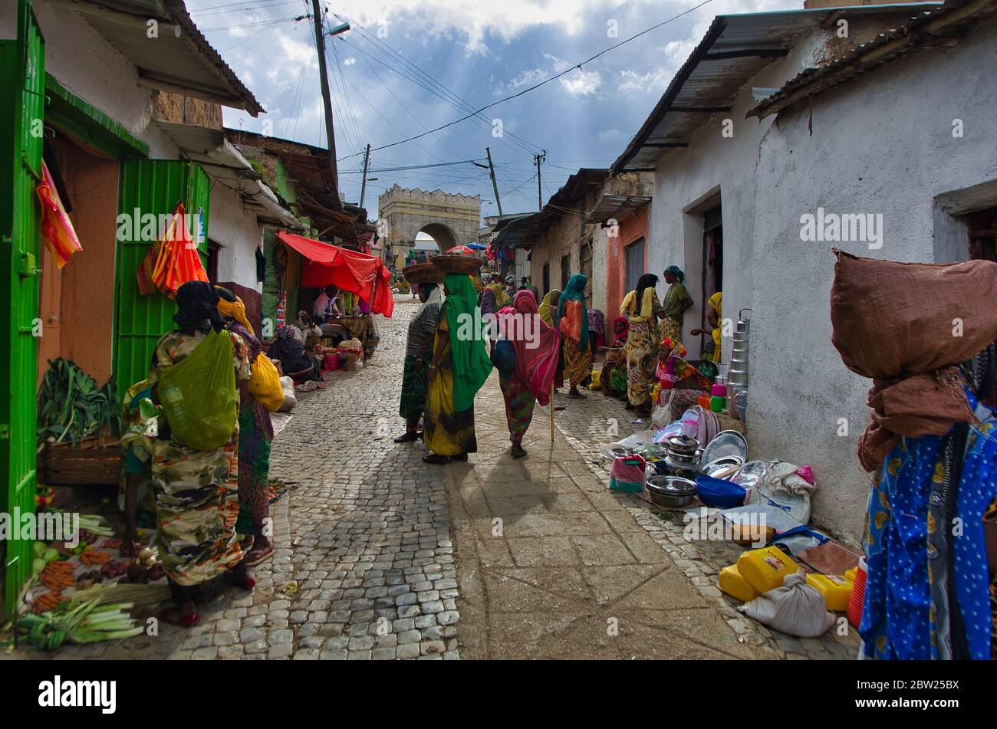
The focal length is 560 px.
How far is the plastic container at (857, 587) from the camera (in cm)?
248.2
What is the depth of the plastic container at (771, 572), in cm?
307.2
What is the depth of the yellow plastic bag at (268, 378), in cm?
336.5
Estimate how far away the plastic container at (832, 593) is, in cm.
299.8
